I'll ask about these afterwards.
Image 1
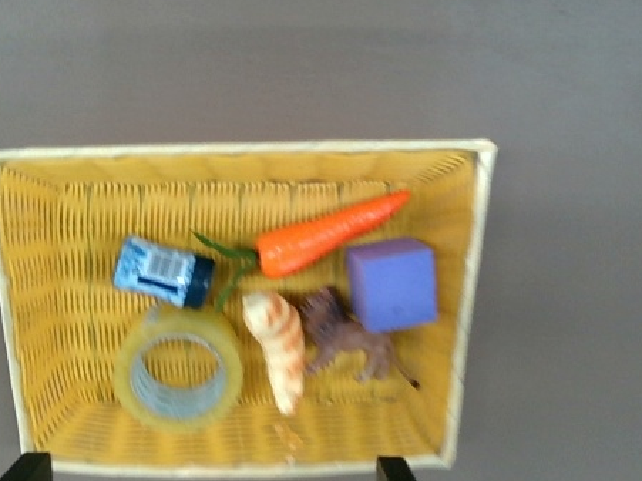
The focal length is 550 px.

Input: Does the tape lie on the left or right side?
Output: left
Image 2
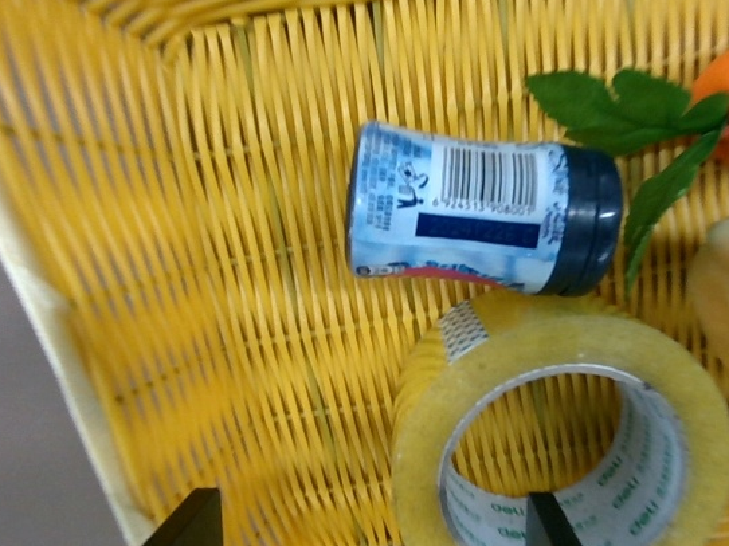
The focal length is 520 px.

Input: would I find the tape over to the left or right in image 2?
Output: right
